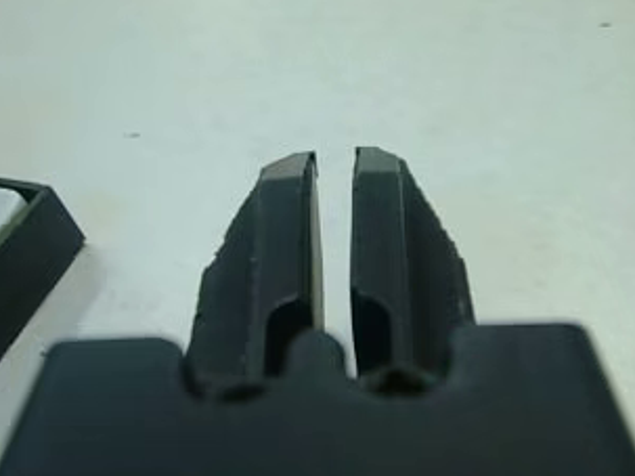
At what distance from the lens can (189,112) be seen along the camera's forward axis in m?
0.20

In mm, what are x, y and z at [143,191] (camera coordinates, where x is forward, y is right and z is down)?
(181, -50, -13)

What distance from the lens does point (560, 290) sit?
0.14 m

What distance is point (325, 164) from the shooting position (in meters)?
0.17

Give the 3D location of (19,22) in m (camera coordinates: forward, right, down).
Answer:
(0.269, -0.130, -0.094)

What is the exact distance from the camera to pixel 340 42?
0.710ft

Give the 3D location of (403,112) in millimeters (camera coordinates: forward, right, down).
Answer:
(185, 26, -38)

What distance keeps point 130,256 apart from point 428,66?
0.11 metres

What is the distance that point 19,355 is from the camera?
0.493ft

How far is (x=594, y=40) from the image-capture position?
0.19 metres

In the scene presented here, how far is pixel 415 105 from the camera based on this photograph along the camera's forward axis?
0.610ft

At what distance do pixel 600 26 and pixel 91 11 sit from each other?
0.20m

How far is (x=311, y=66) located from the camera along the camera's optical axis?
0.688 feet

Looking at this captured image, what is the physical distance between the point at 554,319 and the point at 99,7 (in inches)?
8.99

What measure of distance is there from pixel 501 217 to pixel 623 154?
0.04m

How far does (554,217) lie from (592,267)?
0.65 inches

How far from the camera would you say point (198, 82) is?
21.4cm

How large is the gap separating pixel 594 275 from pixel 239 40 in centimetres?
15.1
